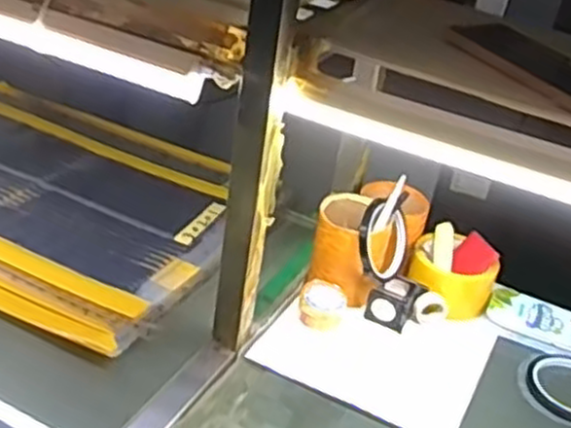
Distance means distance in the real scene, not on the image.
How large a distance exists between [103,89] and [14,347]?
1270 mm

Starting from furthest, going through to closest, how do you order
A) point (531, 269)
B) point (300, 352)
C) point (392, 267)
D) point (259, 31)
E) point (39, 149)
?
1. point (531, 269)
2. point (39, 149)
3. point (392, 267)
4. point (300, 352)
5. point (259, 31)

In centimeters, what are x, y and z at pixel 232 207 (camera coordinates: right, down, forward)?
(-4.7, -0.6, 66.9)

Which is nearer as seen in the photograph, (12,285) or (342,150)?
(12,285)

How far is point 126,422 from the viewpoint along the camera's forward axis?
0.65 meters

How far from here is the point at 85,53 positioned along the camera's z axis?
0.65m

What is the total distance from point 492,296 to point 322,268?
0.666 ft

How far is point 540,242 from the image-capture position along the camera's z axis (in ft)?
5.95

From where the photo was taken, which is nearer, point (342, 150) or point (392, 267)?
point (392, 267)

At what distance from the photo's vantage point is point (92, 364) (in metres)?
0.71

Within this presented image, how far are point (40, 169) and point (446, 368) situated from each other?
59.1 centimetres

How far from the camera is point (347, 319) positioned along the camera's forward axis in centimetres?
81.9

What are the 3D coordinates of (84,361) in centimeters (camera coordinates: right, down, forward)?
(-19.4, 14.2, 71.0)

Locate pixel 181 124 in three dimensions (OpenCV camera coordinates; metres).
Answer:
(-0.265, -0.227, 1.883)

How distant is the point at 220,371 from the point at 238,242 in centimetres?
13.4

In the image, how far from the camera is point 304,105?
638mm

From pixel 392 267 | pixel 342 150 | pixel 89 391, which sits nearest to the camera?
pixel 89 391

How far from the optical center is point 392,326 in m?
0.82

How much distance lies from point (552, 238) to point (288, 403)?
1263 mm

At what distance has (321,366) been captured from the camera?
0.76 metres

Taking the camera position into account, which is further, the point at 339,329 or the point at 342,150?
the point at 342,150

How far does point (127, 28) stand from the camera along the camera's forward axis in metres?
0.64

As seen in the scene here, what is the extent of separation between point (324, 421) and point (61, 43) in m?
0.42
